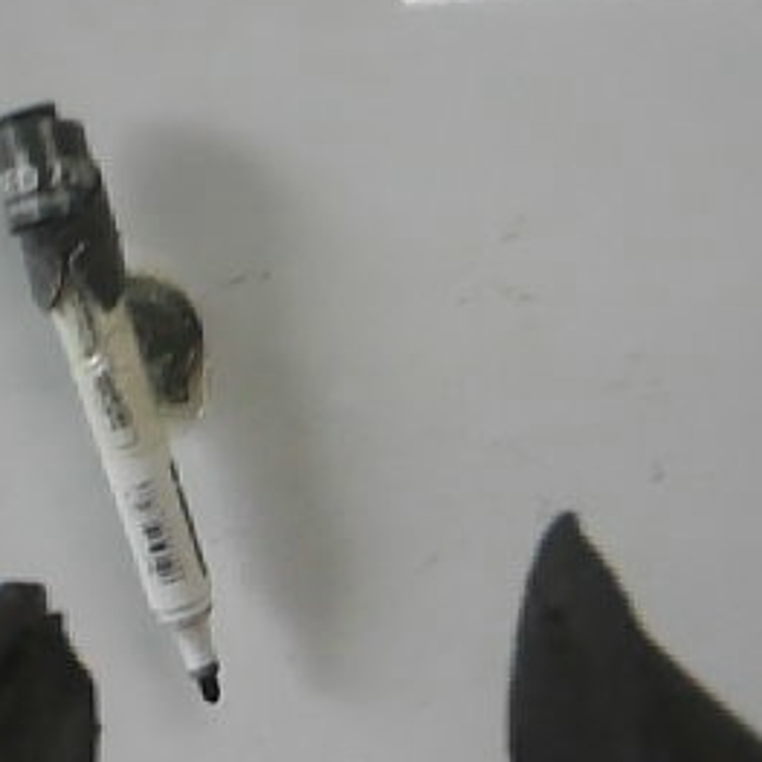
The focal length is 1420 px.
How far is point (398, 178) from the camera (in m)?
0.319
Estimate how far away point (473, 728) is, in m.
0.346
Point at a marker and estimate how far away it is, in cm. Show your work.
Position in the image: (56, 204)
Edges: (28, 107), (191, 678)
Size in pixels = √((191 − 28)² + (678 − 107)²) = 594 px
Real size ≈ 13.3 cm
Depth = focal length × real size / size in pixels = 1420 × 13.3 / 594 = 31.8 cm
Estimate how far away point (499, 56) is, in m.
0.313
